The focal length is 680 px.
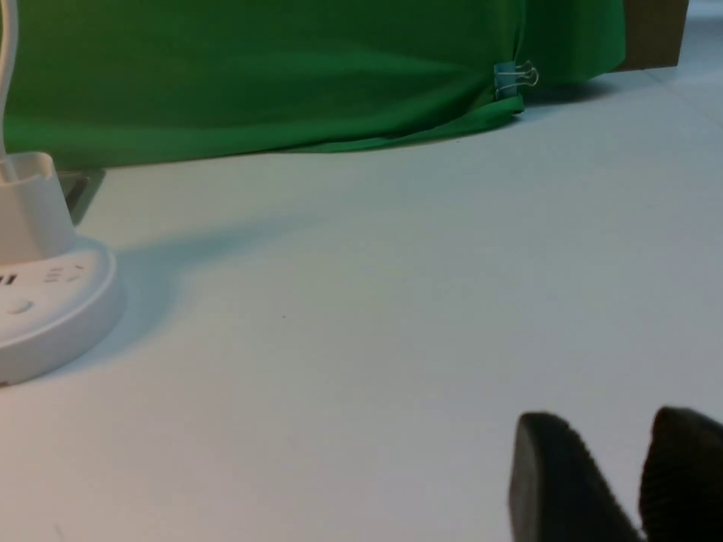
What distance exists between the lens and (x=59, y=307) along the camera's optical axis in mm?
387

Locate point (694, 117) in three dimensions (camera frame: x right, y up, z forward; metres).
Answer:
(0.293, 0.136, 0.610)

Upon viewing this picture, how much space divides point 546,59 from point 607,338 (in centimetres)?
36.9

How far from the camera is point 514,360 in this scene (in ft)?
1.181

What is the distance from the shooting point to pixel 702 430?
0.100 m

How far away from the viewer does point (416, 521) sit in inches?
11.06

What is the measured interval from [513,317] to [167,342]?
0.201 metres

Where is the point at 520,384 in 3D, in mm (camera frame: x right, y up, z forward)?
(80, -57, 344)

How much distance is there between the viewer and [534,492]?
9.5cm

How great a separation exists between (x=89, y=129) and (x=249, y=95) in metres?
0.144

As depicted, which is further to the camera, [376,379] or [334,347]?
[334,347]

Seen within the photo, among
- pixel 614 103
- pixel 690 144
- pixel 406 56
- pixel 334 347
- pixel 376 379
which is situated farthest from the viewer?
pixel 614 103

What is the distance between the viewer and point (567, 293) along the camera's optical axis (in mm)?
407

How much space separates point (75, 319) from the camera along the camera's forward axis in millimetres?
387

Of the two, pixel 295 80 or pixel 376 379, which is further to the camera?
pixel 295 80

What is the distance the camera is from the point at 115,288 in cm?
41.7

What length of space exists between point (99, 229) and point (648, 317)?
392 millimetres

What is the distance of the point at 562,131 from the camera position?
0.609m

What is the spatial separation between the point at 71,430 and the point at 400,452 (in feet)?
0.546

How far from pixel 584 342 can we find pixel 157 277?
27.5cm

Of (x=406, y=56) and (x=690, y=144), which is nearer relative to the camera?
(x=690, y=144)

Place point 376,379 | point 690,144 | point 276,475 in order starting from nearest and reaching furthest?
point 276,475 < point 376,379 < point 690,144

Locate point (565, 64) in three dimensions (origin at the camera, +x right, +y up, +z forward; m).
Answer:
(0.193, 0.196, 0.657)
